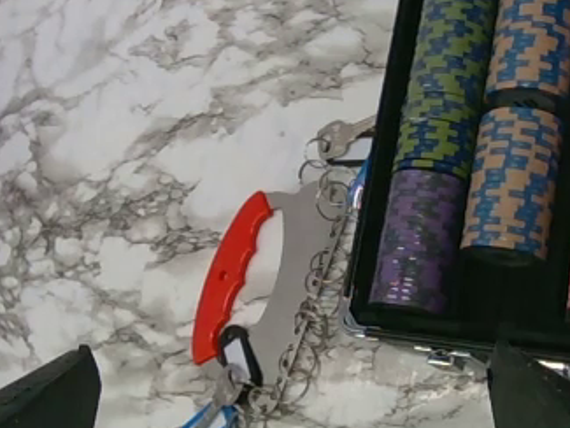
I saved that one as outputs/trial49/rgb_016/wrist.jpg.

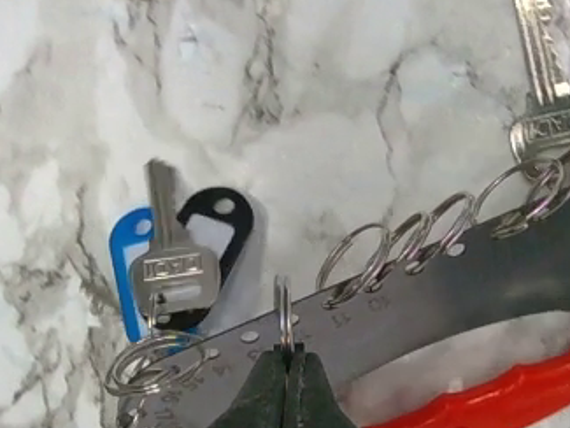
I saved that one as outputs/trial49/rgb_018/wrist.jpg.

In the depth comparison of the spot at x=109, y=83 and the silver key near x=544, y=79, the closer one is the silver key near x=544, y=79.
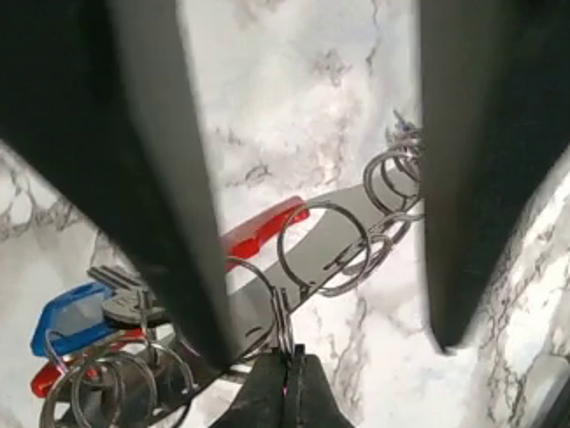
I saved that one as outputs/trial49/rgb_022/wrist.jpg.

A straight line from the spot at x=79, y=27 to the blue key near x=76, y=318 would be 11.0 centimeters long.
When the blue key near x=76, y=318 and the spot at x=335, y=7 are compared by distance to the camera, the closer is the blue key near x=76, y=318.
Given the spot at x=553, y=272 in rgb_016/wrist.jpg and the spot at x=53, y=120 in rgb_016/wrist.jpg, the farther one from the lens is the spot at x=53, y=120 in rgb_016/wrist.jpg.
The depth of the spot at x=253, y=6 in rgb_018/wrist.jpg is 20.3 centimeters.
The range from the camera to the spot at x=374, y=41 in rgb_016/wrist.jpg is 43.6 centimeters.
